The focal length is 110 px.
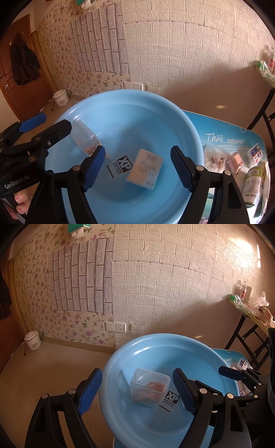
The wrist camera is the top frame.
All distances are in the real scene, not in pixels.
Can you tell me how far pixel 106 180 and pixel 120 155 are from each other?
6.2 cm

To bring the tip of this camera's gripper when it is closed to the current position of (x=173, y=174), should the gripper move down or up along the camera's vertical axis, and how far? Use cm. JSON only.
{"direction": "down", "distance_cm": 4.8}

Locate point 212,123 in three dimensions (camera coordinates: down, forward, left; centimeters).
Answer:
(1.5, 25.3, -21.8)

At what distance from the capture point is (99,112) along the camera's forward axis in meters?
0.22

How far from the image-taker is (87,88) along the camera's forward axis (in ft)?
3.73

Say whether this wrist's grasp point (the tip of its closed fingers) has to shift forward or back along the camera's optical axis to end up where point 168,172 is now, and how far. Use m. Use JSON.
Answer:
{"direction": "forward", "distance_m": 0.020}

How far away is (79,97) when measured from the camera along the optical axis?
4.365 ft

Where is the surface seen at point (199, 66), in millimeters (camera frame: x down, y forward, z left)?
(-318, 509, -377)

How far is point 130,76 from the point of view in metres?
0.79

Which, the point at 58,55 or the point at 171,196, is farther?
the point at 58,55

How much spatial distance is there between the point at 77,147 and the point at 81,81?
1.16 m

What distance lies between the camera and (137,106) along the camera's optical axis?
214mm

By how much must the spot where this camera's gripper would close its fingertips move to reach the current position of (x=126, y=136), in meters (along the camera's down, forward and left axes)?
(0.006, 0.114, 0.027)

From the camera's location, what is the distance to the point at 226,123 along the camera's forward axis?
0.809ft

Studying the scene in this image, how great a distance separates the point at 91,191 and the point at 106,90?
3.297 feet

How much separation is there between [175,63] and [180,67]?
0.04 m

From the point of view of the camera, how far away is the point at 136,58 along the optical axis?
25.87 inches

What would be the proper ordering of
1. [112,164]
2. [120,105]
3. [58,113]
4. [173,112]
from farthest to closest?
[58,113], [120,105], [112,164], [173,112]

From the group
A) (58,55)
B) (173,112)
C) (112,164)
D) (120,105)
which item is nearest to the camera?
(173,112)

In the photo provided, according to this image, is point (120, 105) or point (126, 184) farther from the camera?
point (120, 105)

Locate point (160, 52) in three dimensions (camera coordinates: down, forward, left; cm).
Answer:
(-41.4, 55.8, -14.5)

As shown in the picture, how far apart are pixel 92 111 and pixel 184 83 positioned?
0.64 metres

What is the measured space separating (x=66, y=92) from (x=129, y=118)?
159.8 cm

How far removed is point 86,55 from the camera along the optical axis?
30.69 inches

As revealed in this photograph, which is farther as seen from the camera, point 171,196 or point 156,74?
point 156,74

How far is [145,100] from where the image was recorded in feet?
0.66

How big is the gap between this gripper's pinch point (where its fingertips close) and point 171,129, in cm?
7.0
